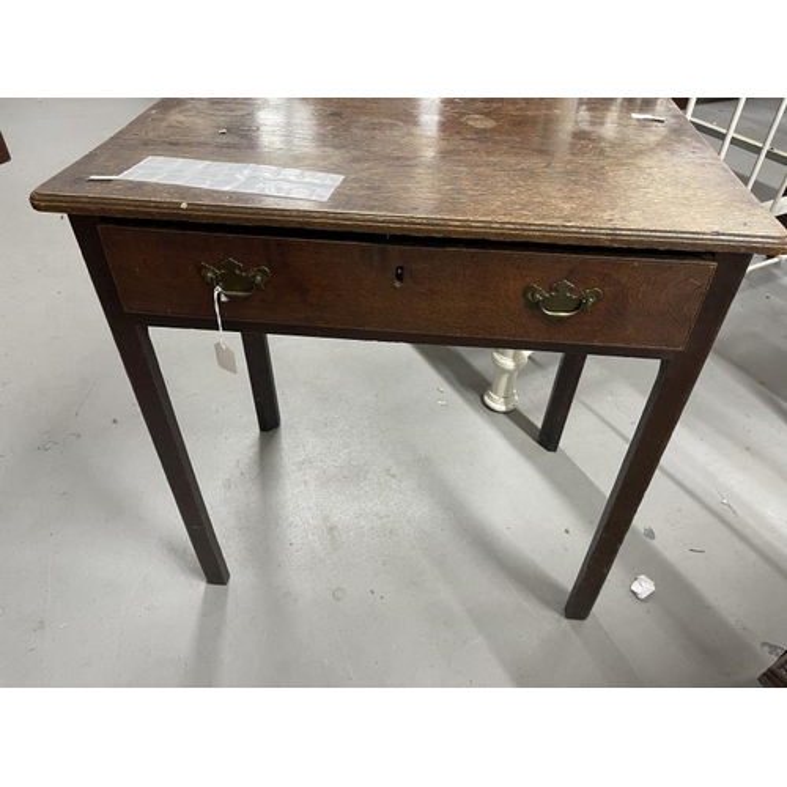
- the tapered table leg at (153, 405) broader than 2cm
Return JSON.
- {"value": true}
- How much length does the brass drawer handle at (562, 299) have (cm)? No need to be exact. Return JSON.
- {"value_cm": 8}
- Which is closer to where the photo was taken from, the tapered table leg at (153, 405) or the brass drawer handle at (562, 299)? Return JSON.
- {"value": "brass drawer handle"}
- The table apron — real length (cm)? No need to be exact. Return JSON.
- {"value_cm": 64}
